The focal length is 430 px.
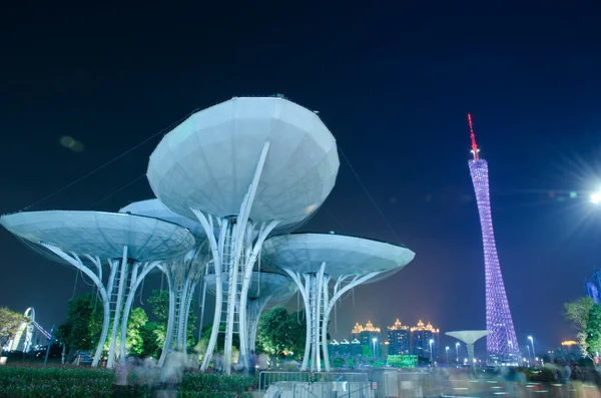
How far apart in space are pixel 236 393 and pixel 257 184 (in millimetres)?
13396

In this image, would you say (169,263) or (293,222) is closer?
(293,222)

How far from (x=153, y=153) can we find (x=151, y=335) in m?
43.2

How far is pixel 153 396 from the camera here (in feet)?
60.8

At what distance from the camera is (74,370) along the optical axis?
61.8ft

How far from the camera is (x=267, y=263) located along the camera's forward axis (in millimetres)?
46875

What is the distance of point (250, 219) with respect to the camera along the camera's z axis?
3453cm

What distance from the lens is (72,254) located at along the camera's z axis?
43000mm

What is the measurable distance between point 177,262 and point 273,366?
57.7 feet

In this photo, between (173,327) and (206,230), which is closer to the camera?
(206,230)

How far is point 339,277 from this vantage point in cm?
4934

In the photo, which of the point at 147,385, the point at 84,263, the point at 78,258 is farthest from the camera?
the point at 84,263

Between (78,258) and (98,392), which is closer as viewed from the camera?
(98,392)

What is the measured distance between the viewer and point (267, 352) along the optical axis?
221 ft

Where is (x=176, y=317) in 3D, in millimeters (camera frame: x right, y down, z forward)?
(-15742, 15041, 54219)

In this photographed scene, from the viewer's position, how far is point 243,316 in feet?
97.7

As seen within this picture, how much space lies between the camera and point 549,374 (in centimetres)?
3222

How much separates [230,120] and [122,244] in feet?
66.6

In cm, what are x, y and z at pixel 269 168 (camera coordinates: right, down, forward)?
(-198, -195, 2764)

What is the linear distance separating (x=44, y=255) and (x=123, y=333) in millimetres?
11002

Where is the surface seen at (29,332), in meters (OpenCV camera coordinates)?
(-47.54, 23.37, 74.75)

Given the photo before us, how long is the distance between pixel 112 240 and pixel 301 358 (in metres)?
37.7

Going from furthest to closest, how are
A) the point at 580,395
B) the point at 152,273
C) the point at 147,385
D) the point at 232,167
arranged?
the point at 152,273 → the point at 232,167 → the point at 147,385 → the point at 580,395
